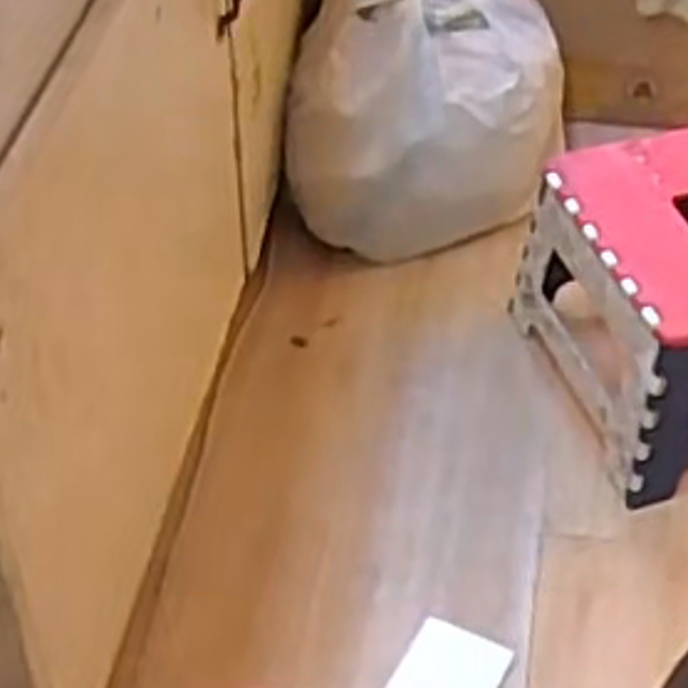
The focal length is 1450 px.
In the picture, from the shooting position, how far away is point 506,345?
1.549 metres

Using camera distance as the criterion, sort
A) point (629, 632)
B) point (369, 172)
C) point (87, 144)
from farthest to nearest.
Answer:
point (369, 172)
point (87, 144)
point (629, 632)

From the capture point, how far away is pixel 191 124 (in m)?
1.418

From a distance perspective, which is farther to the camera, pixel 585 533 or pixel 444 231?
pixel 444 231

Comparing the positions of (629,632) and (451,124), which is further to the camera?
(451,124)

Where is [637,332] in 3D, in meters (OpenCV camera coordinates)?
(0.257, -0.010, 1.260)

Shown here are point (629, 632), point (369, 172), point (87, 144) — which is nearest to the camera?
point (629, 632)

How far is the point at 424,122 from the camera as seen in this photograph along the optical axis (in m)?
1.525

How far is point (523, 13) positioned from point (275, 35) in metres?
0.383

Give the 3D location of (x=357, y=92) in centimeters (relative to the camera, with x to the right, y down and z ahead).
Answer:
(1.5, -27.1, 156.2)

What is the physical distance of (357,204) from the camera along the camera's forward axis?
1.582 meters

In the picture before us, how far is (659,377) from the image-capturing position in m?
1.265

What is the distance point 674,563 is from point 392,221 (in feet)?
1.655

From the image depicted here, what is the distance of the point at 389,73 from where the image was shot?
1549 mm

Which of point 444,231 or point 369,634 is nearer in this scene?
point 369,634

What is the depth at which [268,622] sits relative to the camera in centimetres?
129.2

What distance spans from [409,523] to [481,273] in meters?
0.362

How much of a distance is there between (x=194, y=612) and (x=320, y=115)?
589mm

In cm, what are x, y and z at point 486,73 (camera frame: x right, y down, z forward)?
(15.1, -28.8, 152.6)

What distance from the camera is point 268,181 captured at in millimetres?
1558

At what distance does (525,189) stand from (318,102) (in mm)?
251

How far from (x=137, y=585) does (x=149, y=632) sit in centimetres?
4.3

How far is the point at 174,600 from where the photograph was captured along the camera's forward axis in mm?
1275
